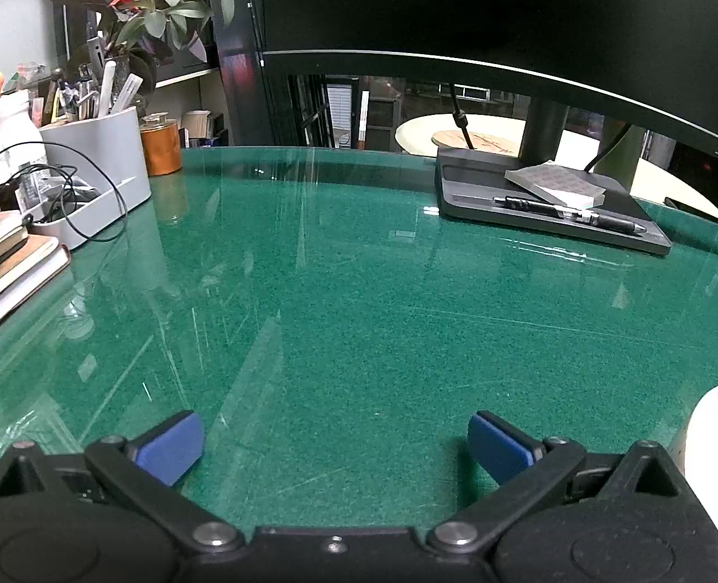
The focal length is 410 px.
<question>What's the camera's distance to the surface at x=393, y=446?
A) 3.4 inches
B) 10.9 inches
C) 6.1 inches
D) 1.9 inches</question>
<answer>C</answer>
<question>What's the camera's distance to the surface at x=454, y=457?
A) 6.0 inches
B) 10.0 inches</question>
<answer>A</answer>
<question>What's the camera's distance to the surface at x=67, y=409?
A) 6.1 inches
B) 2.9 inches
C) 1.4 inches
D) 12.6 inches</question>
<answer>A</answer>
